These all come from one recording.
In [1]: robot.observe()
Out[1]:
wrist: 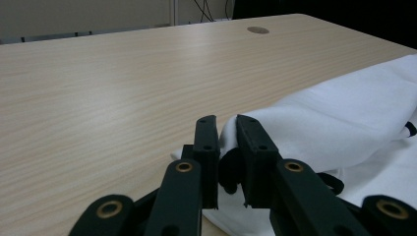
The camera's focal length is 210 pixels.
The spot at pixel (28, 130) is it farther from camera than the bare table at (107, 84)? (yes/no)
No.
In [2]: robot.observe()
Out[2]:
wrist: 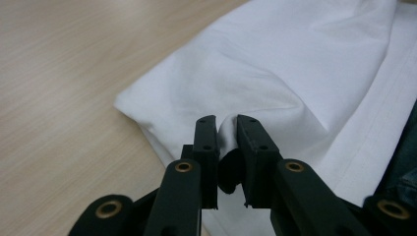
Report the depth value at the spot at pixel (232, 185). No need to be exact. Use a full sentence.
Seen from the camera, the spot at pixel (232, 185) lies at a depth of 9 cm.
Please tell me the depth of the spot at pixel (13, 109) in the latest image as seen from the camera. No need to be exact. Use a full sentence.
The spot at pixel (13, 109) in the latest image is at a depth of 19 cm.
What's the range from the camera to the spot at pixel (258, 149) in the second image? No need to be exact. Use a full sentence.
The distance between the lens and the spot at pixel (258, 149) in the second image is 7 cm.
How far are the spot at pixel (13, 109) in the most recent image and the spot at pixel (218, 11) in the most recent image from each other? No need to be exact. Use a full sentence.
Between the spot at pixel (13, 109) in the most recent image and the spot at pixel (218, 11) in the most recent image, the distance is 25 cm.
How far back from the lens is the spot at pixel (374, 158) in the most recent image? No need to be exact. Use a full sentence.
The depth of the spot at pixel (374, 158) in the most recent image is 15 cm.
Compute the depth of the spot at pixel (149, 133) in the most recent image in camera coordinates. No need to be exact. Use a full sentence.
The scene depth at the spot at pixel (149, 133) in the most recent image is 16 cm.
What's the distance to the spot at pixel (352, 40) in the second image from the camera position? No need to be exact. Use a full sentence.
The depth of the spot at pixel (352, 40) in the second image is 21 cm.
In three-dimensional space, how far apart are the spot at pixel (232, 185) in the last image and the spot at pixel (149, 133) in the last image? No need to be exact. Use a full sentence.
The spot at pixel (149, 133) in the last image lies at a distance from the spot at pixel (232, 185) in the last image of about 9 cm.
